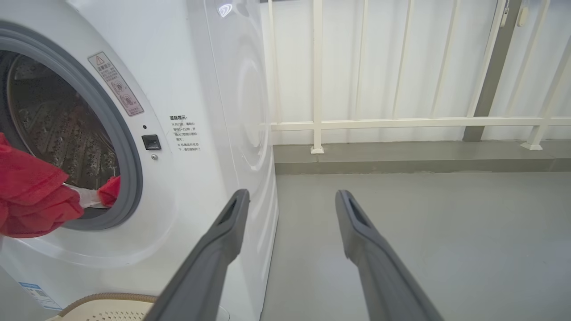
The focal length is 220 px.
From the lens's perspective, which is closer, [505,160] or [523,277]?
[523,277]

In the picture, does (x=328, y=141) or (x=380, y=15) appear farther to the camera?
(x=328, y=141)

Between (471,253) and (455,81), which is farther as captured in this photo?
(455,81)

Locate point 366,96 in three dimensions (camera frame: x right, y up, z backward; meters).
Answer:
(0.443, 0.436, -1.170)

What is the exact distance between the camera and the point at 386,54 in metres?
1.073

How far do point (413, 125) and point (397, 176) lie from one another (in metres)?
0.296

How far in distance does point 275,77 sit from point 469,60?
3.242ft

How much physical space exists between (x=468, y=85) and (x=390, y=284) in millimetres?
1496

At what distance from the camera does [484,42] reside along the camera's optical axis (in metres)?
1.012

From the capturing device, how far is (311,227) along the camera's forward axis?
0.821 m

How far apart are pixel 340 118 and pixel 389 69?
1.104 feet

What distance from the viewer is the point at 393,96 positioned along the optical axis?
1154 millimetres

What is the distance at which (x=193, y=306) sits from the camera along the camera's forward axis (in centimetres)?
5.6

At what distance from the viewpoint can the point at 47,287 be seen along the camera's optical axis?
488mm

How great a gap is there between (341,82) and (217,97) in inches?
40.62

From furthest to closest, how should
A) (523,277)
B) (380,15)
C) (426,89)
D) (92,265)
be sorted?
(426,89)
(380,15)
(523,277)
(92,265)

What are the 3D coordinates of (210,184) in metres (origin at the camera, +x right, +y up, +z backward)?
(-0.104, -0.010, -0.308)

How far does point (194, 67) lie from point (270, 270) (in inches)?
23.06

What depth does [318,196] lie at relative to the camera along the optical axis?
994mm

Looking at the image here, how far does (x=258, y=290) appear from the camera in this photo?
1.633 feet

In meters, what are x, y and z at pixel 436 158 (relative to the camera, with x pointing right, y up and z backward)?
(0.776, 0.099, -1.100)

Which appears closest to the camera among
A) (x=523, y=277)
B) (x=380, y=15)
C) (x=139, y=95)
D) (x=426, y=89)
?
(x=139, y=95)

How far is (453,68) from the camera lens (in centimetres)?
108.0
